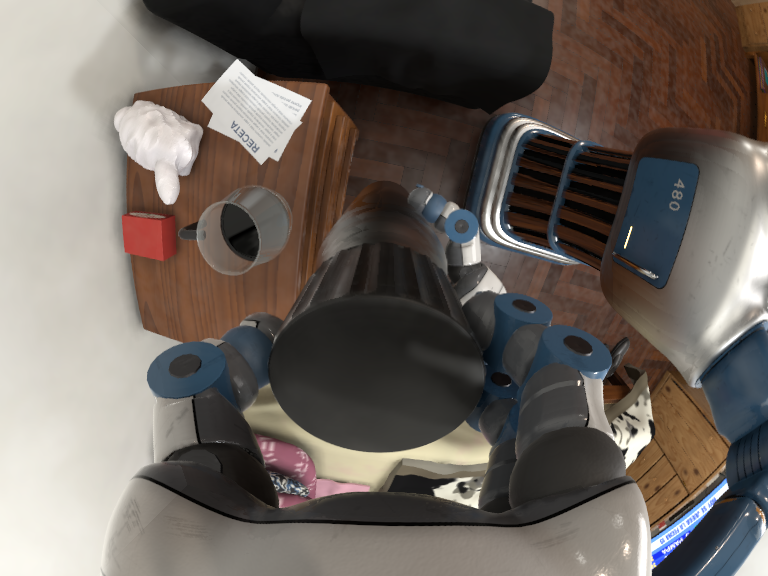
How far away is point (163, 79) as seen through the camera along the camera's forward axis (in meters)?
0.39

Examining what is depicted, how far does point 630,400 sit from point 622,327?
0.42m

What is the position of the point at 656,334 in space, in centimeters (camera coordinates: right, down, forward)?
(37.8, 6.4, 27.4)

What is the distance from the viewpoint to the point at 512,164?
2.422 feet

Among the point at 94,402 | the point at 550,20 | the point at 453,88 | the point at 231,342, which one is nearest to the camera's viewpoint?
the point at 231,342

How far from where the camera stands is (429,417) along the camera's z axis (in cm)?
9.4

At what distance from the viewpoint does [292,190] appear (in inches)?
16.14

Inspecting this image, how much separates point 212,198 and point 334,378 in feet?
1.50

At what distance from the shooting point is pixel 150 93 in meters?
0.32

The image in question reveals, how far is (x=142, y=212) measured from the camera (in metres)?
0.41

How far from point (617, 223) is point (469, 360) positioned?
48.0cm

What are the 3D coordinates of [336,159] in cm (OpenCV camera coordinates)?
(-7.9, -21.4, 44.8)

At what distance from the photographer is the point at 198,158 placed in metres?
0.38

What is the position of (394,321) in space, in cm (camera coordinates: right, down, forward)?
(0.3, 0.9, 7.7)

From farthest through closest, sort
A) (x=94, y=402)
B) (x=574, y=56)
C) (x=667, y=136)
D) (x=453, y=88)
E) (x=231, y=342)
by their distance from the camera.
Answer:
1. (x=574, y=56)
2. (x=453, y=88)
3. (x=94, y=402)
4. (x=667, y=136)
5. (x=231, y=342)

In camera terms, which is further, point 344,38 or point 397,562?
point 344,38

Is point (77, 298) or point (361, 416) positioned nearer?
point (361, 416)

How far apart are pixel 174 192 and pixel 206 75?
0.51m

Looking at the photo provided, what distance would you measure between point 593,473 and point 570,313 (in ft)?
4.76

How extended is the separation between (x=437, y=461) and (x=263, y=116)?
3.238 ft

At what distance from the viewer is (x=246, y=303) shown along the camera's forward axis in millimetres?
491

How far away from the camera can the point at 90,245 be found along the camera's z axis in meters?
0.34
